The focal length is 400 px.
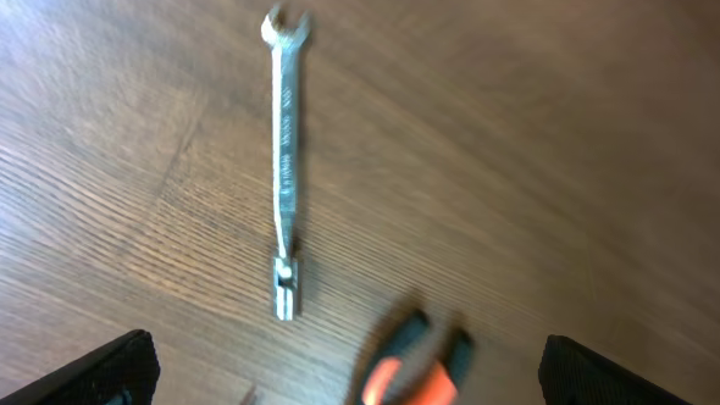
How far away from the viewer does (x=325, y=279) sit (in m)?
0.216

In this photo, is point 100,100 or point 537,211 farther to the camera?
point 537,211

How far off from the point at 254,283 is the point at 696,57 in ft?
0.893

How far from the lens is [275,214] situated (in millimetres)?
202

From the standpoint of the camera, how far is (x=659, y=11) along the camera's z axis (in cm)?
21.4

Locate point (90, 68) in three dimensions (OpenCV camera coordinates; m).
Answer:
(-0.122, -0.060, 0.174)

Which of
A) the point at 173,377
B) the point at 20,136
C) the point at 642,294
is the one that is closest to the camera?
the point at 20,136

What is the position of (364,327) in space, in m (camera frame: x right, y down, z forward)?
(0.002, 0.072, 0.227)

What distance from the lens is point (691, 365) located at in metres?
0.275

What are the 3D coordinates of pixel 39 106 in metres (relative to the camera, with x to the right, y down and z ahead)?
(-0.146, -0.044, 0.174)

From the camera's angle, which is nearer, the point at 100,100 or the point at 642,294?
the point at 100,100

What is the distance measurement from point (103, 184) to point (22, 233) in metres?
0.046

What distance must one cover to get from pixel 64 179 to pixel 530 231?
245mm

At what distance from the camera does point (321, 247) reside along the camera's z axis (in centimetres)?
21.2

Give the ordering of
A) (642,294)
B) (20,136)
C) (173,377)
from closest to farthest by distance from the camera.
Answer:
(20,136) < (173,377) < (642,294)

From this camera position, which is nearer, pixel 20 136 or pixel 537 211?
pixel 20 136

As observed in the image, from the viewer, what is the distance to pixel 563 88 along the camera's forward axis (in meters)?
0.215

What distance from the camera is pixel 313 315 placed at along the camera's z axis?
220mm

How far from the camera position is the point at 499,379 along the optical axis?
0.251 metres

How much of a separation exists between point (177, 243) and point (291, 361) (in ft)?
0.302

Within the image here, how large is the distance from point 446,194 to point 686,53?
0.154 metres

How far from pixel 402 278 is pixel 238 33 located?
5.94 inches

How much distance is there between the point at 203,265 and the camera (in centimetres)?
20.3
